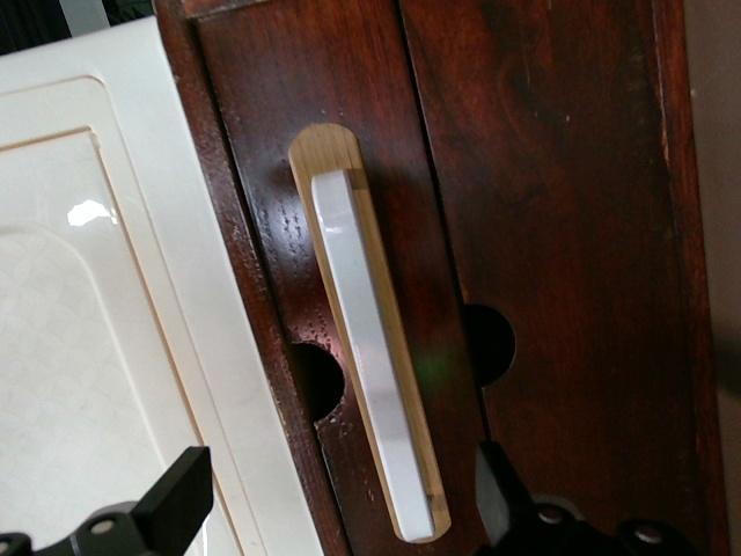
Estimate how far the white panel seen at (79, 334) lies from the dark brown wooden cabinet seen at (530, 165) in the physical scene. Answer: Around 21.7 centimeters.
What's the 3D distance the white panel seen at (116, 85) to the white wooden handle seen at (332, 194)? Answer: Around 10.5 centimeters.
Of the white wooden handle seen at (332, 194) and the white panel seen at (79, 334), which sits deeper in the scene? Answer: The white panel.
